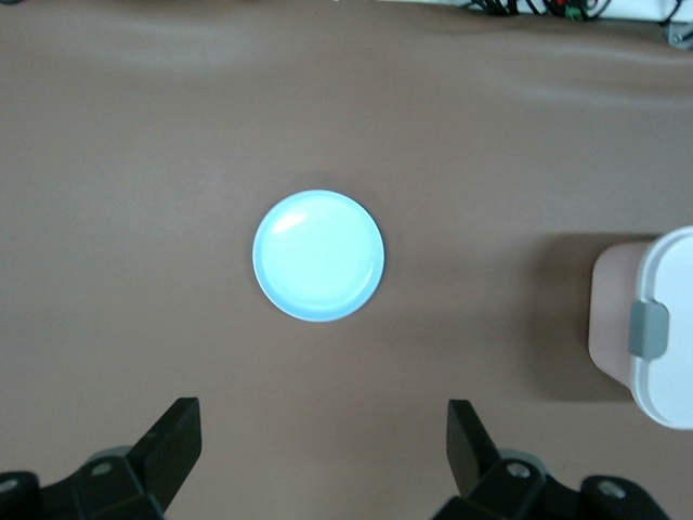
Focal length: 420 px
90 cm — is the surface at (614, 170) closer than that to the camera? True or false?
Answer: True.
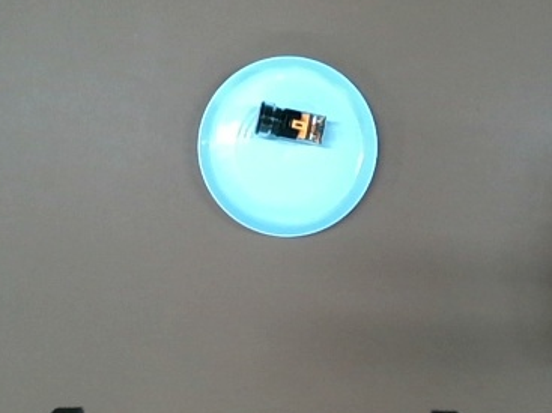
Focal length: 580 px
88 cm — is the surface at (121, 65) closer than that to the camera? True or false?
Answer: True.
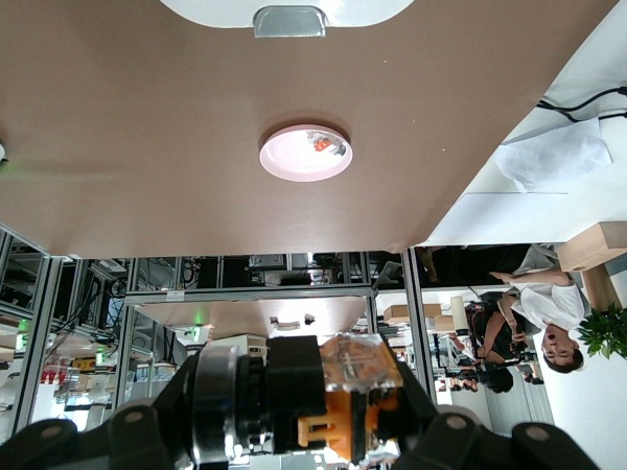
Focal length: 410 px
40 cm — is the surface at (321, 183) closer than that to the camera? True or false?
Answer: False.
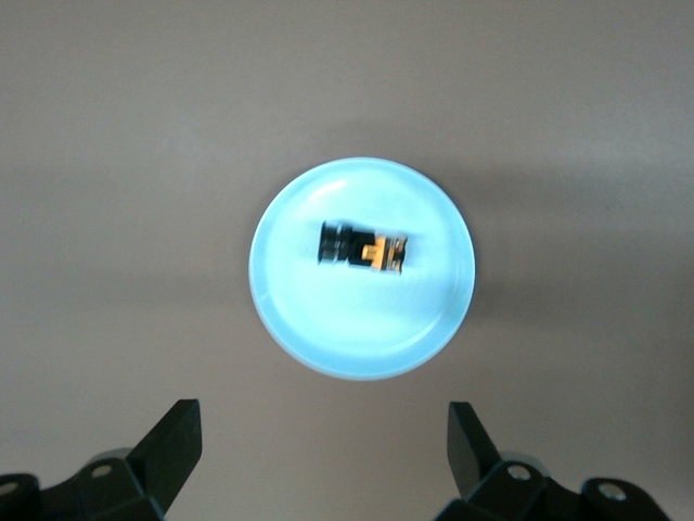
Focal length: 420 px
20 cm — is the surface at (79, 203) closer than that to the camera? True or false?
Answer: False.
